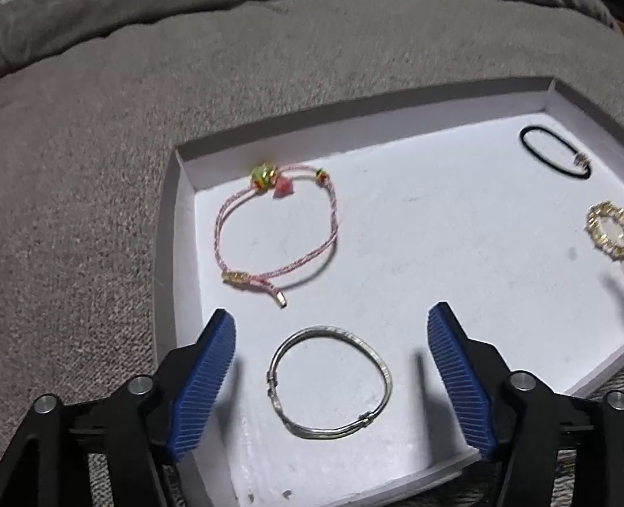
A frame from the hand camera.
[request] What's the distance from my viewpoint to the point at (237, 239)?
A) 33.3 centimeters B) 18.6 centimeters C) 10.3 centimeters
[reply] B)
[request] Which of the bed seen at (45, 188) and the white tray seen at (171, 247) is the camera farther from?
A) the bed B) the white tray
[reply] A)
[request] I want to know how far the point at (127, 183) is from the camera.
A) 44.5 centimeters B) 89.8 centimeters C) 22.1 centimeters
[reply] C)
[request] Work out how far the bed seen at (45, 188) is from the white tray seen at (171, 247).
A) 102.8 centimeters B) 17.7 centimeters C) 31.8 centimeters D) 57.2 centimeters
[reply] B)
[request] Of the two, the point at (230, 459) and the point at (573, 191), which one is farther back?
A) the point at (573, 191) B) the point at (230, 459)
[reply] A)
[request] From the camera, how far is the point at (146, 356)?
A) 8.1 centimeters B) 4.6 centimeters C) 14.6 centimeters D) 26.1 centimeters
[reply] C)
